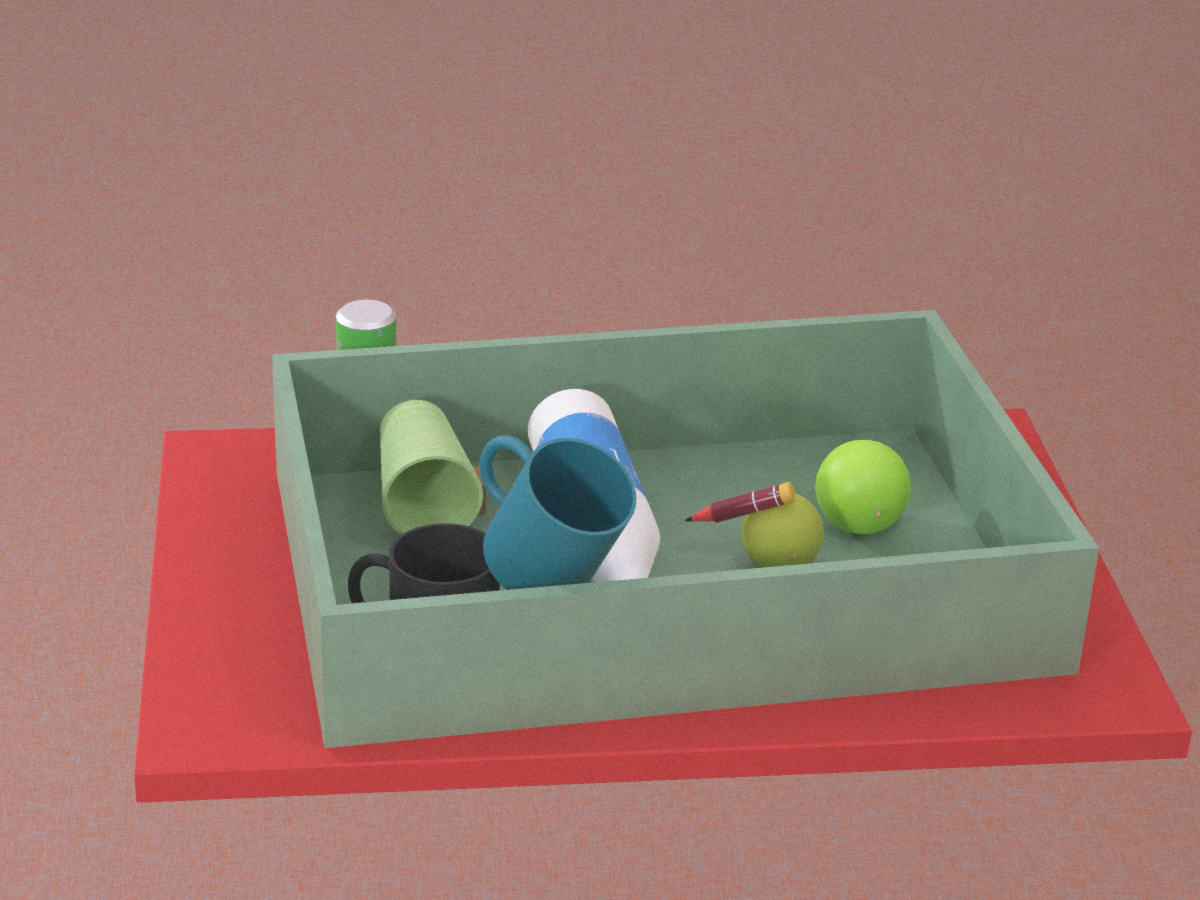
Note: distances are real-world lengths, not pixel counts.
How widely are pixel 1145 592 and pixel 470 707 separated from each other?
1.678m

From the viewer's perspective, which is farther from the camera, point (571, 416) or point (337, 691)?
point (571, 416)

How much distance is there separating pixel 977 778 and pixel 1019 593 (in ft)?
3.577

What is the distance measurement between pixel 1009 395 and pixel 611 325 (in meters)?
0.643

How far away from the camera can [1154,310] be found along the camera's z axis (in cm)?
400.2

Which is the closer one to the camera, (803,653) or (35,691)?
(803,653)

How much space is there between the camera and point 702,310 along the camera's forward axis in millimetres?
3948

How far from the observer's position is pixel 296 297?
155.09 inches

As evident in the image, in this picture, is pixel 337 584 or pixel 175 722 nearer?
pixel 175 722

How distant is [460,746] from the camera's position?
182.6 centimetres

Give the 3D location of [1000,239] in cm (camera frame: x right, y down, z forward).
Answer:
(69.6, -36.6, 421.5)

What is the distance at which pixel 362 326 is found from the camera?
6.945 ft

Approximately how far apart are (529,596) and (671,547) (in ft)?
0.987

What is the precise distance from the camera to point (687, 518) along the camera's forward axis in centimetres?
202.1

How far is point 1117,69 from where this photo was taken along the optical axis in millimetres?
4919

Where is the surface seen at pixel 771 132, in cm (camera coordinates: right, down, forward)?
(32.4, -60.0, 458.4)

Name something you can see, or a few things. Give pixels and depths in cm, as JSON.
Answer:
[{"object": "marker", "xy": [746, 504], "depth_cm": 199.7}]

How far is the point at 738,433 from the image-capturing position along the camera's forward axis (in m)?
2.215
